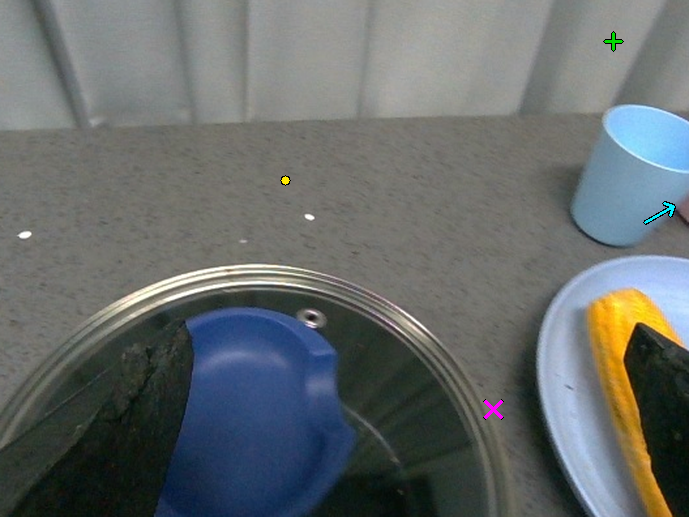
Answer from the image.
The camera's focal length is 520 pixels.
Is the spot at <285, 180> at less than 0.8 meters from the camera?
Yes.

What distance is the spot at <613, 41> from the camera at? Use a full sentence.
Looking through the camera, the spot at <613, 41> is about 0.471 meters away.

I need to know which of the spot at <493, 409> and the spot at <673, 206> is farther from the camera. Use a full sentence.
Of the spot at <493, 409> and the spot at <673, 206>, the more distant from the viewpoint is the spot at <673, 206>.

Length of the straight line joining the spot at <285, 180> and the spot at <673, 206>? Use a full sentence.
The 3D distance between the spot at <285, 180> and the spot at <673, 206> comes to 0.280 meters.

